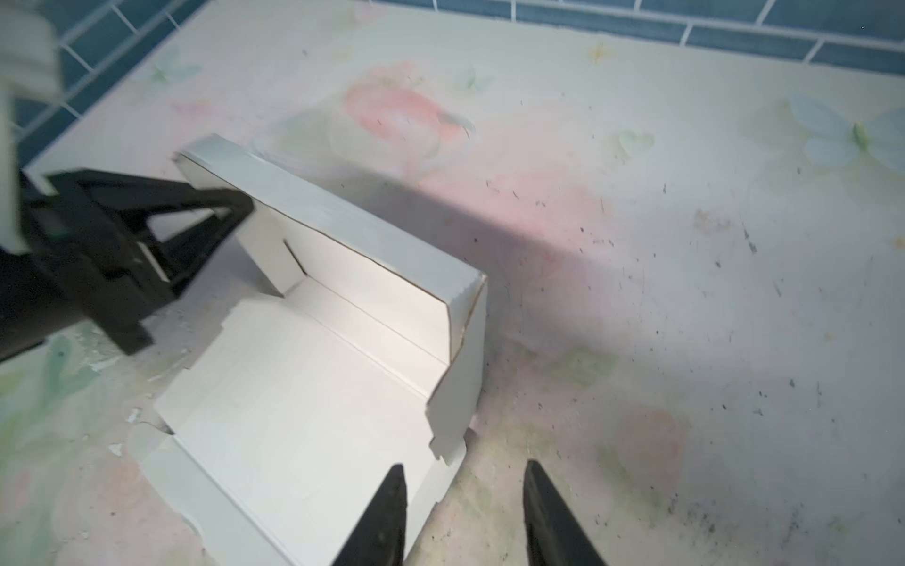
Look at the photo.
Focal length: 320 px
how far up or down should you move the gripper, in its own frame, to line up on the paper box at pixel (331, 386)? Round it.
9 cm down.
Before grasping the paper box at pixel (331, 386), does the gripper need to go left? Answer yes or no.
Yes.
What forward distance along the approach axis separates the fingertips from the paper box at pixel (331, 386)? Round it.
Roughly 14 cm.
